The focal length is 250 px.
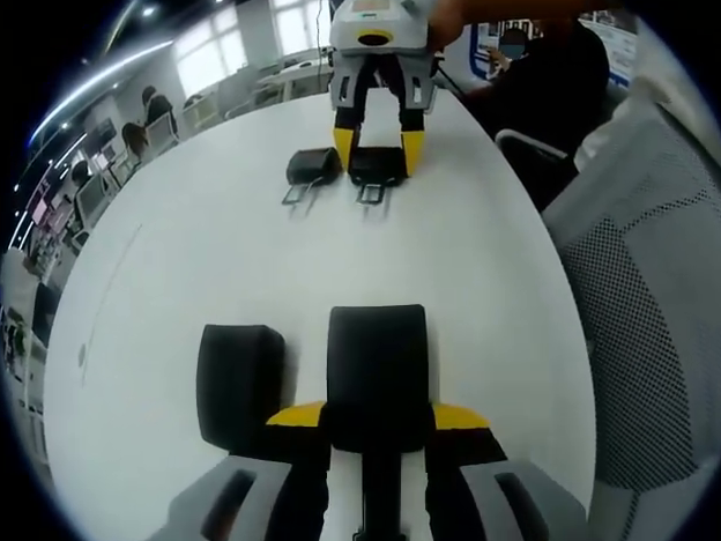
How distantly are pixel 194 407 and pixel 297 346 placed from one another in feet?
0.320

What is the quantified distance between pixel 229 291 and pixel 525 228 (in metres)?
0.261

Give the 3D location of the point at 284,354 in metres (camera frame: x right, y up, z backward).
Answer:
(-0.048, -0.052, -0.143)

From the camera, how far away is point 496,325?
139 millimetres

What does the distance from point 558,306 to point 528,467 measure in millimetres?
141

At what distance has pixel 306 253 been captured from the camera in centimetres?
19.1

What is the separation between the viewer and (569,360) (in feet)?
0.374

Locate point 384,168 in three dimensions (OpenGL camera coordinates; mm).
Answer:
(21, 96, -214)

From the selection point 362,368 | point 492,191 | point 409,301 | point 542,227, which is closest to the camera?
point 362,368

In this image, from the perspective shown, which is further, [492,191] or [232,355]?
[492,191]

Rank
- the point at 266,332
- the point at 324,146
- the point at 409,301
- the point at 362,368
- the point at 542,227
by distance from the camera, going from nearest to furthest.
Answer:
the point at 362,368, the point at 266,332, the point at 409,301, the point at 542,227, the point at 324,146

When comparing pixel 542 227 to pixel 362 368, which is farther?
pixel 542 227

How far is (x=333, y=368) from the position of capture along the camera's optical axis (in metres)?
0.104

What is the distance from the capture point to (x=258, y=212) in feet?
0.764

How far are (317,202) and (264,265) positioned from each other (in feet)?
0.260

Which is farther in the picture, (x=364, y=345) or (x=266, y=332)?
(x=266, y=332)

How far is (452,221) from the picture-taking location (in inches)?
7.62

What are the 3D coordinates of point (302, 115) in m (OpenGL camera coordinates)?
(-0.123, 0.320, -0.421)

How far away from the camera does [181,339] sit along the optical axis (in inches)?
6.29

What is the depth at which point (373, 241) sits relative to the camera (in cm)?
19.0

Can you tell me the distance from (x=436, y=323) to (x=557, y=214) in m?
0.168

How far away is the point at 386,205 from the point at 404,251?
55 mm

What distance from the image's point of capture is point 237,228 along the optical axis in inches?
8.82
